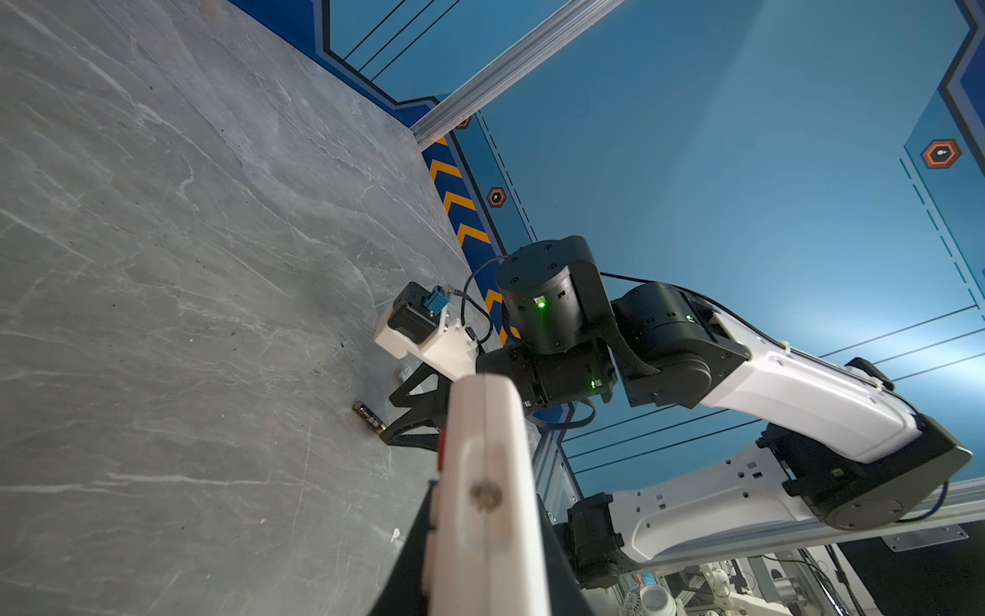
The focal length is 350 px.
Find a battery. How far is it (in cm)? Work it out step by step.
Pixel: (360, 407)
Endpoints: (354, 402), (383, 430)
Size in pixels = √((383 - 354)² + (430 - 402)²) = 40 px
Actual size ≈ 3.8 cm
Depth = focal length · actual size / size in pixels = 350 · 3.8 / 40 = 33.2 cm
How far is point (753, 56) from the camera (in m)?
0.620
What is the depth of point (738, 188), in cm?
64.2
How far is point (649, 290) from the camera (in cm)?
29.2
